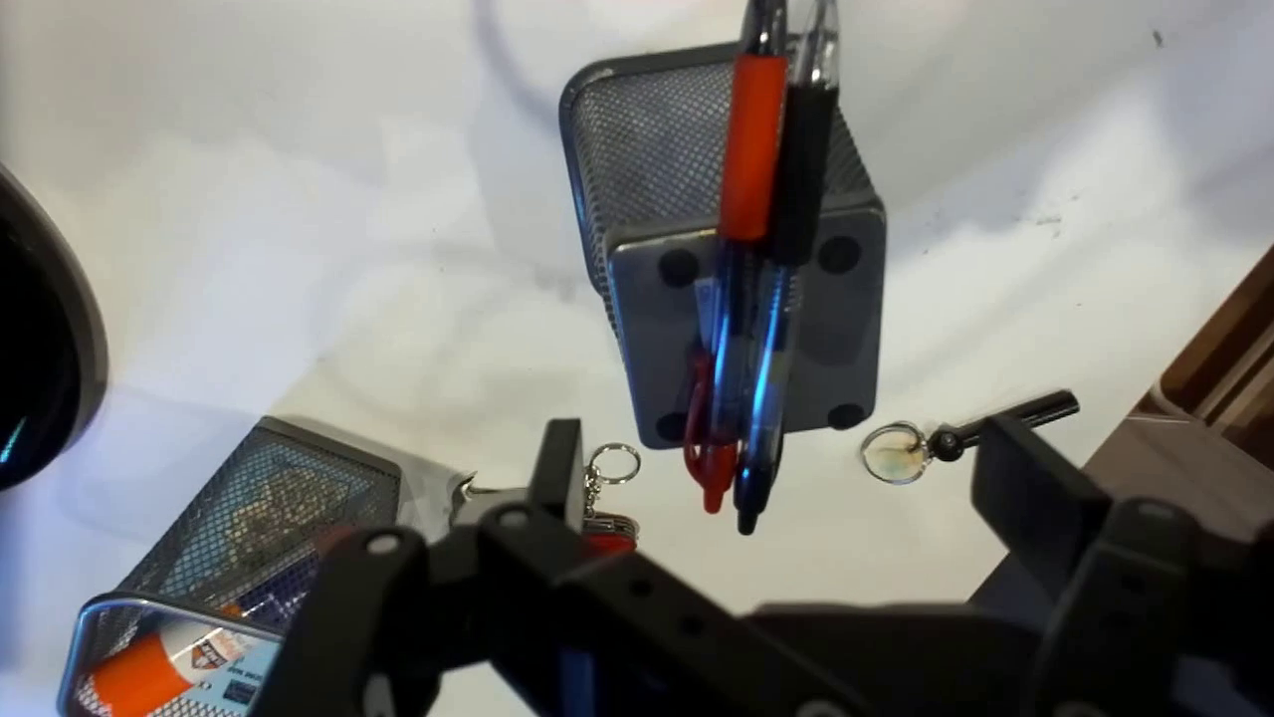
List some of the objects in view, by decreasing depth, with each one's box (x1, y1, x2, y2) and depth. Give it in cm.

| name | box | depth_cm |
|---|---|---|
| black keychain | [860, 390, 1080, 485] | 36.1 |
| black round object | [930, 427, 964, 462] | 35.0 |
| black mesh pen holder | [59, 418, 401, 717] | 31.2 |
| black round object | [0, 167, 107, 490] | 29.1 |
| black mesh pen holder | [559, 44, 886, 448] | 21.4 |
| black round object | [827, 403, 866, 430] | 20.3 |
| black round object | [656, 412, 688, 442] | 20.3 |
| black round object | [658, 249, 700, 288] | 17.5 |
| black round object | [817, 236, 861, 275] | 17.4 |
| black pen | [734, 0, 839, 535] | 14.2 |

